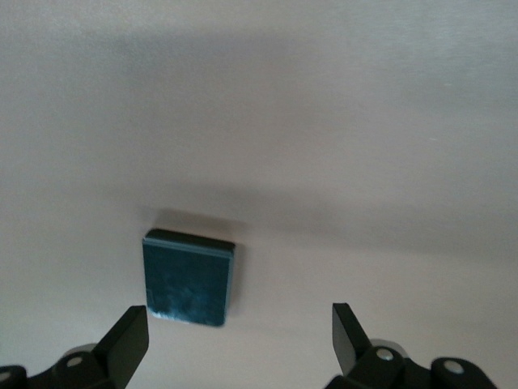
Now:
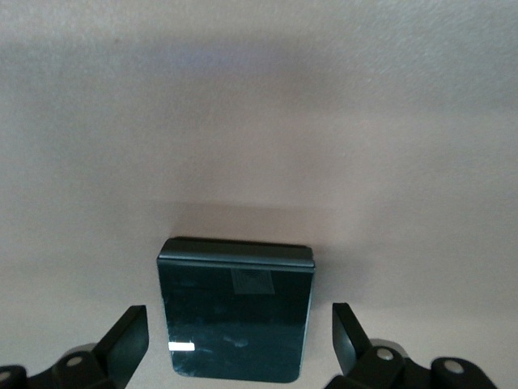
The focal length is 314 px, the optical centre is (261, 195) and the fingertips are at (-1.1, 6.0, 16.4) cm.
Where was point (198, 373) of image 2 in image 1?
[166, 315]
